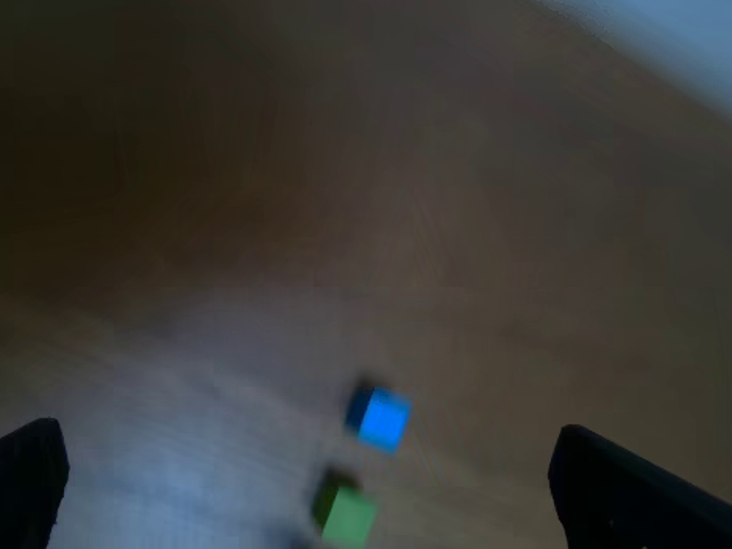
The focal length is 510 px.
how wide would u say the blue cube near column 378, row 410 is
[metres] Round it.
0.03 m or so.
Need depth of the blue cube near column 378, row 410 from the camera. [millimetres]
Roughly 303 mm from the viewpoint.
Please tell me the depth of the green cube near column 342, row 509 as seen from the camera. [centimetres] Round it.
Approximately 29 cm.
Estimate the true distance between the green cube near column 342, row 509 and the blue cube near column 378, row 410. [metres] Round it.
Roughly 0.06 m in a straight line.
